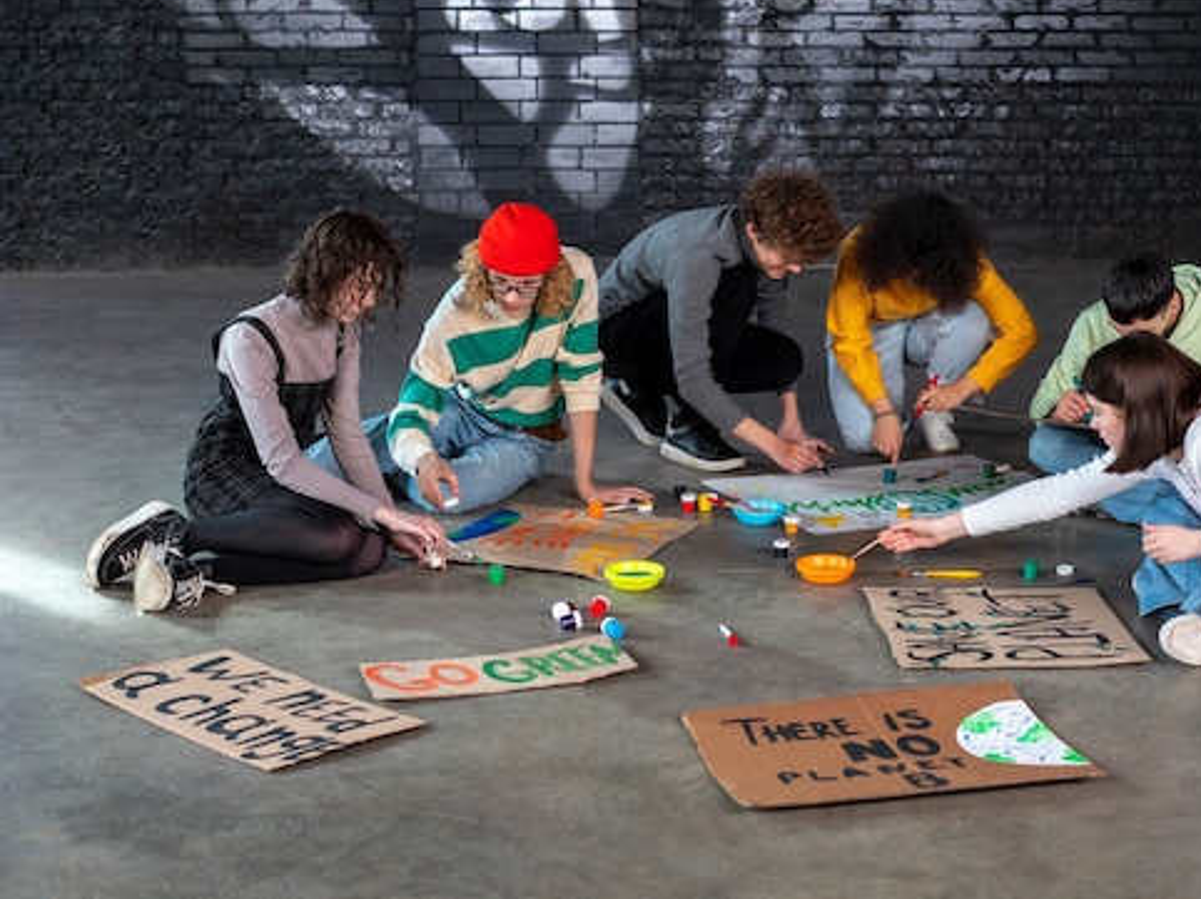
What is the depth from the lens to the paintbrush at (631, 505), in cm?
479.7
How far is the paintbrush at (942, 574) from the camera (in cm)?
431.2
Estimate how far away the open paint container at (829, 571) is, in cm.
423.0
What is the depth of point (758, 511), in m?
4.73
